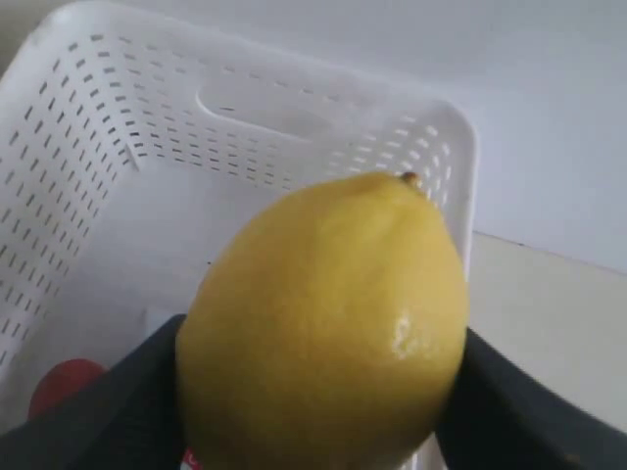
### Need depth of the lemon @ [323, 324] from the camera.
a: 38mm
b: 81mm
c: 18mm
b

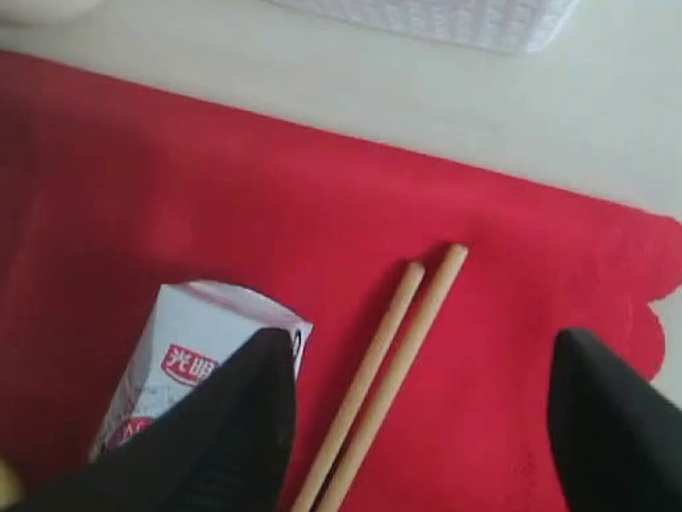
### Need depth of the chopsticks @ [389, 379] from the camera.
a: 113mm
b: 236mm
b

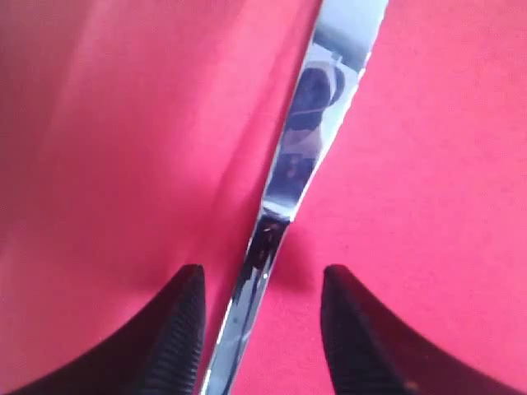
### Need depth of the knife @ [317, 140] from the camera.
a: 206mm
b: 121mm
b

